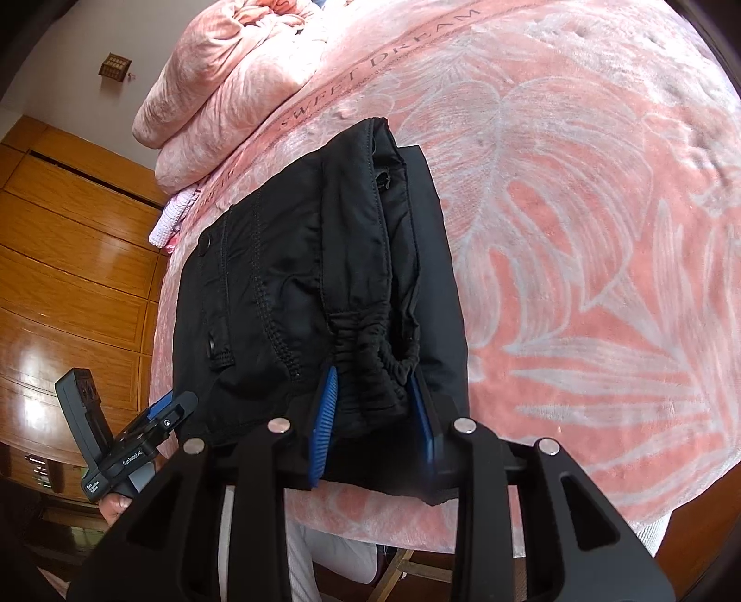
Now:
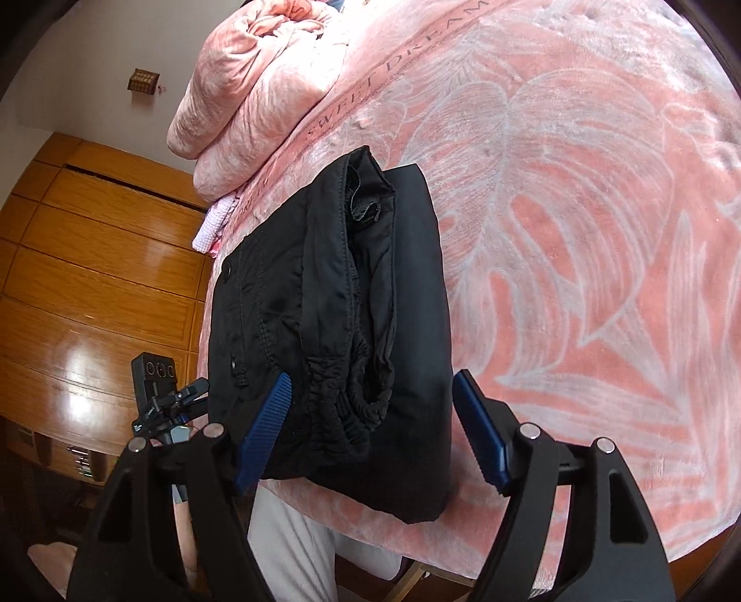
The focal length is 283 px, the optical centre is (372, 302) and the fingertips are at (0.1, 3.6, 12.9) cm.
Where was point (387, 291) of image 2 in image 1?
[411, 250]
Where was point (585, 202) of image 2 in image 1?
[576, 188]
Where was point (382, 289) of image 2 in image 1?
[404, 249]
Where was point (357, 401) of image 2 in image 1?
[387, 358]
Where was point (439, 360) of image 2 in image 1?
[456, 327]
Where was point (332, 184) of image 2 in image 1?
[359, 139]
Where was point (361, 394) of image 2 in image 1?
[390, 351]
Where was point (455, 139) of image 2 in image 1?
[446, 129]
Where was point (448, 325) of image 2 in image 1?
[457, 295]
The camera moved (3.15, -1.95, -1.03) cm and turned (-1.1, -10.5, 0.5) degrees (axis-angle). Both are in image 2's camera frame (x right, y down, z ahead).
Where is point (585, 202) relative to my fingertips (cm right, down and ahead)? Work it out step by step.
Match in image 1: (576, 188)
Lens distortion: too large to triangulate
Depth: about 11.5 cm
Right of the camera: about 11.7 cm
Down from the camera: about -5.5 cm
Offset = (right, down, depth) - fingertips = (11.7, -5.5, 11.5) - (0.1, 3.6, 12.9) = (11.6, -9.1, -1.4) cm
Between the fingers? no
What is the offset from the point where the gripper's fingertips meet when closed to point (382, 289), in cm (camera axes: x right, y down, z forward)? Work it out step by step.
Match in image 1: (404, 249)
Lens distortion: small
Without the rotation = (404, 249) rotated by (1.1, 10.5, -0.5) degrees = (458, 241)
Disparity in x = 458 - 382 = 76 px
Pixels from centre = 458 - 372 = 86 px
Depth = (focal length * move right - pixels from centre * move ahead) / disparity = (283 * 3.15 - 86 * (-1.03)) / 76 = (891.45 - (-88.58)) / 76 = 980.03 / 76 = 12.9 cm
Right of the camera = (x - centre x) * depth / focal length = (382 - 372) * 12.9 / 283 = 0.5 cm
Down from the camera = (y - centre y) * depth / focal length = (289 - 302) * 12.9 / 283 = -0.6 cm
Offset = (right, down, depth) - fingertips = (0.5, -0.6, 12.9) - (0.1, 3.6, 12.9) = (0.4, -4.2, 0.0) cm
Between the fingers? no
